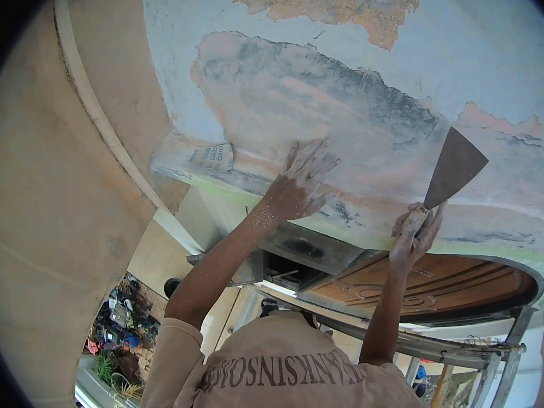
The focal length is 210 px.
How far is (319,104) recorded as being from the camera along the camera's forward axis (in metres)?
0.28

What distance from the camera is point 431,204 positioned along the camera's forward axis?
0.23m

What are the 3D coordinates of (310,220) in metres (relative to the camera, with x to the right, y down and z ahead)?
(0.073, 0.030, 0.390)

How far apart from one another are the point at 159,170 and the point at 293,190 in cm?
32.6

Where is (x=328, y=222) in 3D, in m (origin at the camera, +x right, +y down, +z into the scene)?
(0.108, 0.035, 0.387)

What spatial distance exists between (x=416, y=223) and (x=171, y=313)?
394 mm

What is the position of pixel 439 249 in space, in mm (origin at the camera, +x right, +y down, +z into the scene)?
(304, 81, 285)

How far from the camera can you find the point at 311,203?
354 millimetres

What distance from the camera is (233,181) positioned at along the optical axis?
0.42 metres

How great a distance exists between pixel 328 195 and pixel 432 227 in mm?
181

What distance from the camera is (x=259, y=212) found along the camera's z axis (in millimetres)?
361

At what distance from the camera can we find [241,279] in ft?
8.41

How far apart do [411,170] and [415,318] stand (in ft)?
8.77

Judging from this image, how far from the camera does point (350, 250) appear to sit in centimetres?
68.1

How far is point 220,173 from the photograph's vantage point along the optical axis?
1.385ft

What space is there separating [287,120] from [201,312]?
1.128ft

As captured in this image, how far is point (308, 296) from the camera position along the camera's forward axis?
2.36 m
